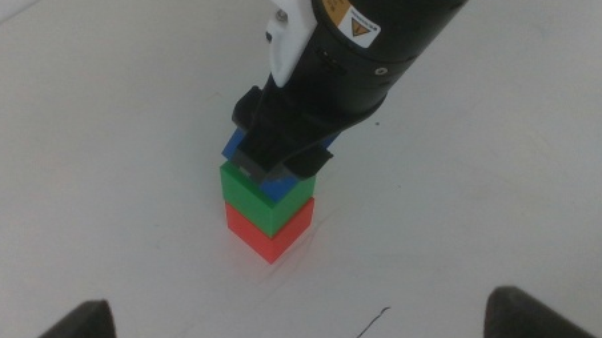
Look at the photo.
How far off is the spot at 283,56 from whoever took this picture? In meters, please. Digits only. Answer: 0.292
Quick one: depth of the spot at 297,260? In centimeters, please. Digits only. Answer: 50.5
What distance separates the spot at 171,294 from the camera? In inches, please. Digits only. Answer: 19.2
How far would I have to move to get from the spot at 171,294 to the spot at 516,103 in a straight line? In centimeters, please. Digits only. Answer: 36.8
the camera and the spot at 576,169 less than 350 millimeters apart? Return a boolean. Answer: False
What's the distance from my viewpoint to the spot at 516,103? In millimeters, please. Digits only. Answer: 589
